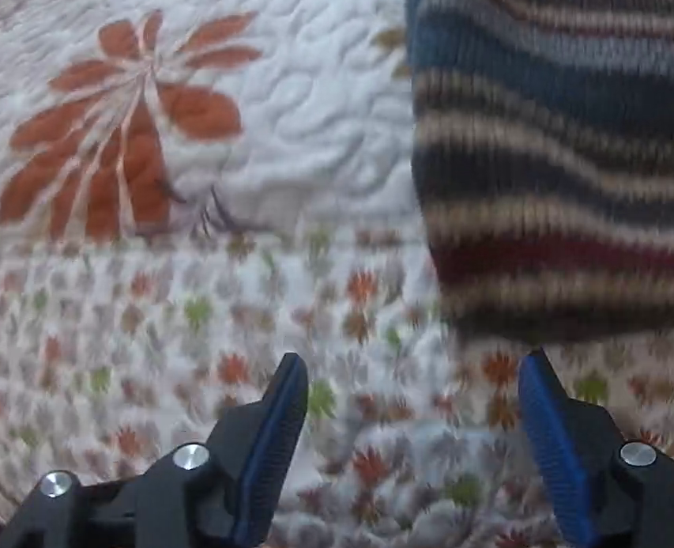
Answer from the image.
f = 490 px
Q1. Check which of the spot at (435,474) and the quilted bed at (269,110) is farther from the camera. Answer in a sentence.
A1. Between the quilted bed at (269,110) and the spot at (435,474), the one that lies farther from the camera is the quilted bed at (269,110).

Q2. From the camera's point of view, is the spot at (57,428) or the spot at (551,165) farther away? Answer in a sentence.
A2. Between the spot at (551,165) and the spot at (57,428), the object deeper in the scene is the spot at (57,428).

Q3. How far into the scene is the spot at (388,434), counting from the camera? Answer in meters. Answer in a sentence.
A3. In this image, the depth of the spot at (388,434) is roughly 0.168 m.

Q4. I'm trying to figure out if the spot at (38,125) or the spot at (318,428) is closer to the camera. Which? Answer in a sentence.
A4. From the camera's viewpoint, the closer of the spot at (38,125) and the spot at (318,428) is the spot at (318,428).

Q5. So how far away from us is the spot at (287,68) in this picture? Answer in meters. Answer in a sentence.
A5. The distance from the camera to the spot at (287,68) comes out to 0.223 m.

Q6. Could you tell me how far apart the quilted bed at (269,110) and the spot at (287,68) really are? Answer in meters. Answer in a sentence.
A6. In the real scene, the quilted bed at (269,110) and the spot at (287,68) are separated by 0.026 m, point to point.

